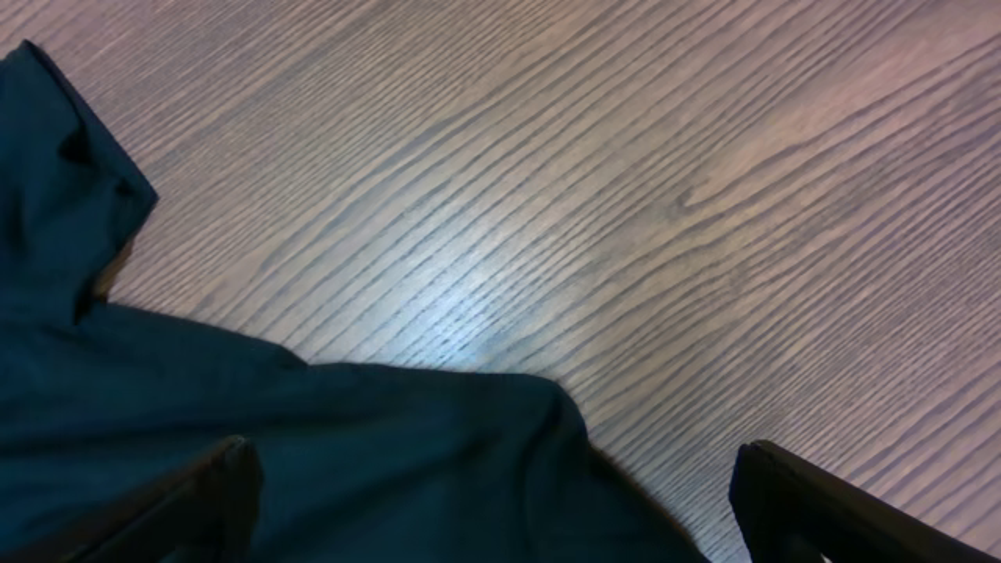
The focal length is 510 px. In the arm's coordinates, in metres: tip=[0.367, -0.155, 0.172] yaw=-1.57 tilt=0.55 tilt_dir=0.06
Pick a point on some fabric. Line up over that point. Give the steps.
Fabric: pixel (432, 466)
Going straight down, the gripper lands at: (510, 383)
Error right in the picture ≈ -0.040 m
Error up in the picture ≈ -0.043 m
Picture right, in the arm's axes = (cos(yaw), sin(yaw)) = (cos(-1.57), sin(-1.57)) = (0.001, -1.000)
Picture up, in the arm's axes = (-sin(yaw), cos(yaw)) = (1.000, 0.001)
Move = error right × picture right + error up × picture up = -0.040 × (0.001, -1.000) + (-0.043) × (1.000, 0.001) = (-0.043, 0.040) m
Goal = tip + move = (0.367, -0.155) + (-0.043, 0.040) = (0.324, -0.115) m
Length of the move = √((-0.043)² + 0.040²) = 0.059 m
Lined up before moving (within 0.02 m)? 0.059 ≥ 0.02, so no
